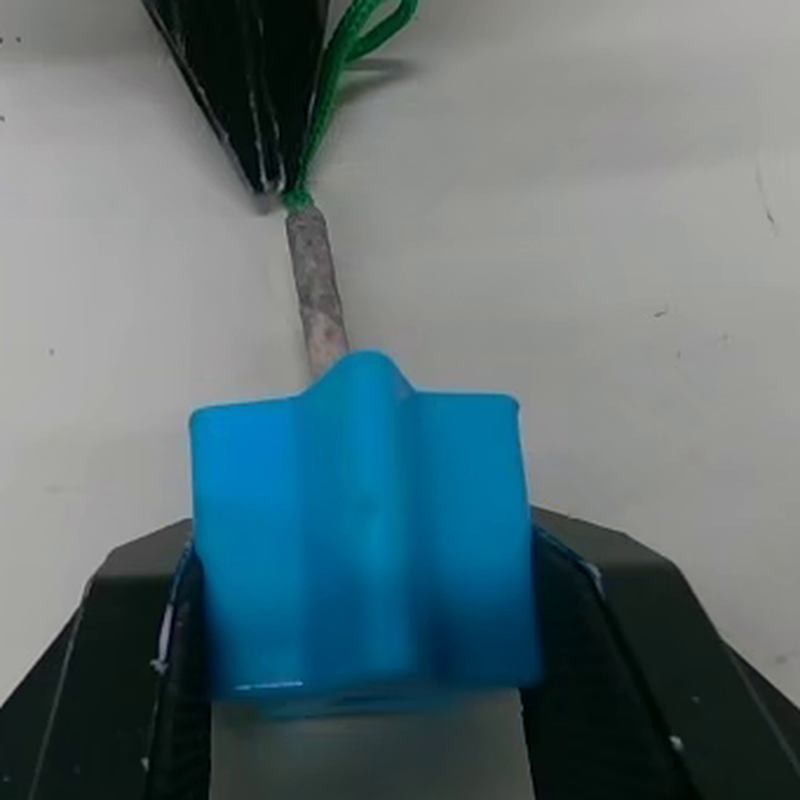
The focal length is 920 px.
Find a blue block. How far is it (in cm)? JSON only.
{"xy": [364, 533], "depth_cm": 7.6}
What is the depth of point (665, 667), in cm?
6.6
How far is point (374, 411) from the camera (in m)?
0.079
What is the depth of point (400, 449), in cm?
8.0
